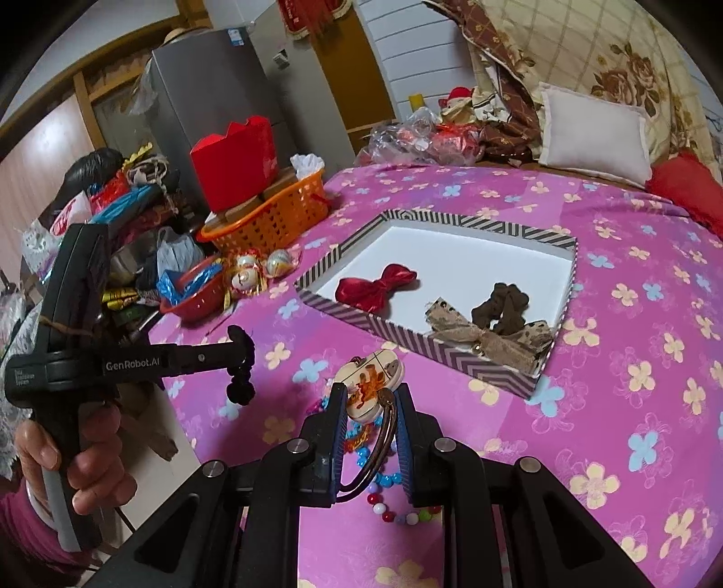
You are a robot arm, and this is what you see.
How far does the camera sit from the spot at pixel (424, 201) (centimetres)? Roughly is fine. 55
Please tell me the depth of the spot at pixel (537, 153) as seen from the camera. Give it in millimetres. 650
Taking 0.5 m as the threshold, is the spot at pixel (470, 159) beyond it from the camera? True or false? True.
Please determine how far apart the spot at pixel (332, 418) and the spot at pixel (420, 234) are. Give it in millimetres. 401
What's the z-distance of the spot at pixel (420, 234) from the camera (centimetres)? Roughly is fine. 44
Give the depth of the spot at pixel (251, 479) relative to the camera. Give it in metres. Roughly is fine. 0.07
